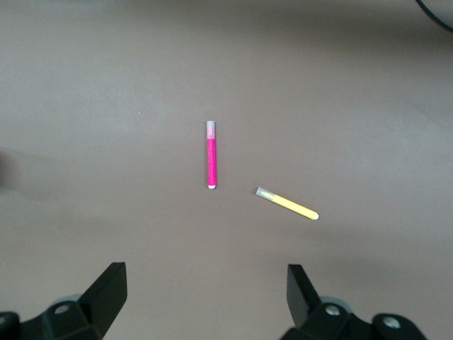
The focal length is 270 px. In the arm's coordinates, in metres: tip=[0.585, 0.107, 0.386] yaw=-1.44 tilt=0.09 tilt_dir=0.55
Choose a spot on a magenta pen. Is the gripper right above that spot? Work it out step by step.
Magenta pen: at (209, 124)
Spot straight below the gripper: (228, 194)
Gap right in the image: about -0.036 m
Gap up in the image: about 0.141 m
Image right, in the arm's axes = (cos(yaw), sin(yaw)) = (cos(-1.44), sin(-1.44)) = (0.130, -0.991)
Image up, in the arm's axes = (-sin(yaw), cos(yaw)) = (0.991, 0.130)
Move = gap right * image right + gap up * image up = -0.036 * (0.130, -0.991) + 0.141 * (0.991, 0.130) = (0.135, 0.054) m
New position = tip + move = (0.585, 0.107) + (0.135, 0.054) = (0.720, 0.161) m
Length of the move = sqrt(0.135^2 + 0.054^2) = 0.145 m
Lined up (within 0.02 m)? 0.145 >= 0.02, so no
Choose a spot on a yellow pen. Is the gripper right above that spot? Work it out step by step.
Yellow pen: at (265, 194)
Spot straight below the gripper: (228, 194)
Gap right in the image: about 0.073 m
Gap up in the image: about 0.001 m
Image right, in the arm's axes = (cos(yaw), sin(yaw)) = (cos(-1.44), sin(-1.44)) = (0.130, -0.991)
Image up, in the arm's axes = (-sin(yaw), cos(yaw)) = (0.991, 0.130)
Move = gap right * image right + gap up * image up = 0.073 * (0.130, -0.991) + 0.001 * (0.991, 0.130) = (0.010, -0.072) m
New position = tip + move = (0.585, 0.107) + (0.010, -0.072) = (0.595, 0.035) m
Length of the move = sqrt(0.010^2 + (-0.072)^2) = 0.073 m
Lined up (within 0.02 m)? 0.073 >= 0.02, so no
